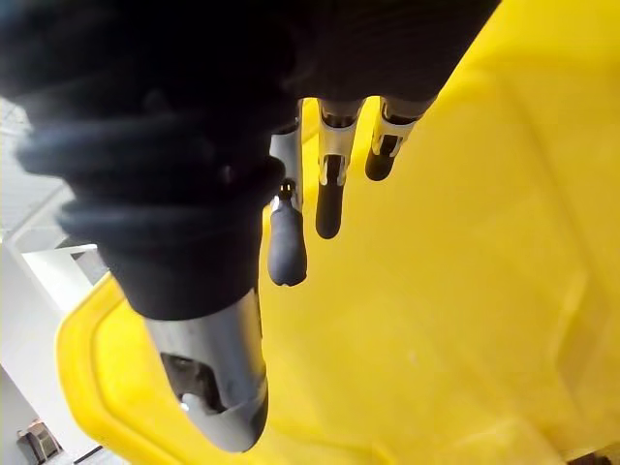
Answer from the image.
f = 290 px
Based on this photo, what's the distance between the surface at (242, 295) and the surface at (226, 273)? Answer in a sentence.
The estimated distance from the surface at (226, 273) to the surface at (242, 295) is 0.7 cm.
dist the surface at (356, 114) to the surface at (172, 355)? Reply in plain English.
Straight-line distance, the surface at (356, 114) to the surface at (172, 355): 10.1 cm.
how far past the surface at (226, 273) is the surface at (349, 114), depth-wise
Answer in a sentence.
From the viewpoint, the surface at (349, 114) is farther than the surface at (226, 273) by approximately 5.2 cm.
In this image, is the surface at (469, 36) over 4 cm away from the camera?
yes
